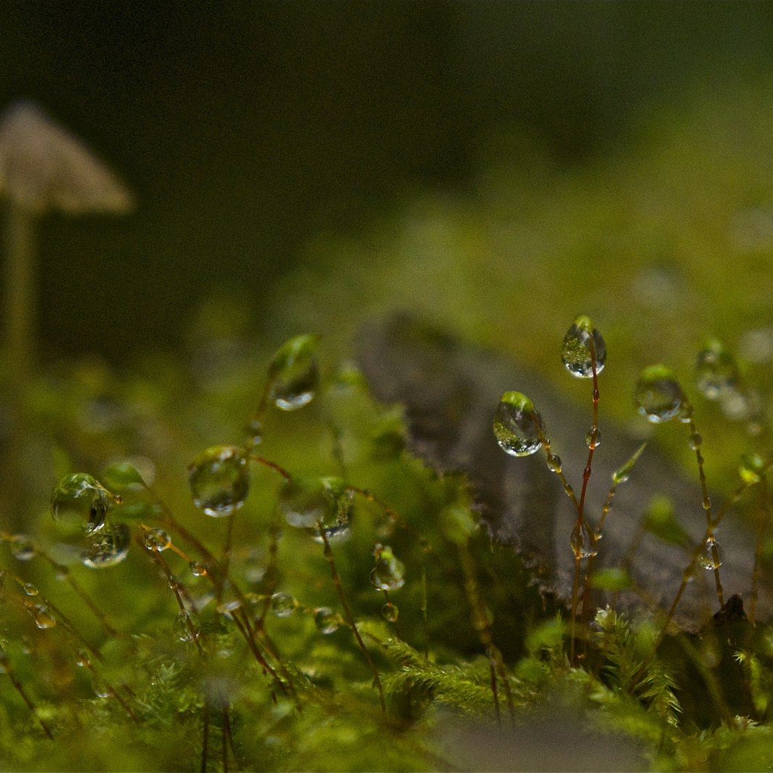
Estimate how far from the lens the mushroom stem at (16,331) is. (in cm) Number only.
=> 6.6
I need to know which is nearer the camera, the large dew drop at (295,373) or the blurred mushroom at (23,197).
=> large dew drop
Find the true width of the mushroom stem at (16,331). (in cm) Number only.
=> 0.2
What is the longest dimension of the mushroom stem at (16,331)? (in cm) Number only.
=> 2.4
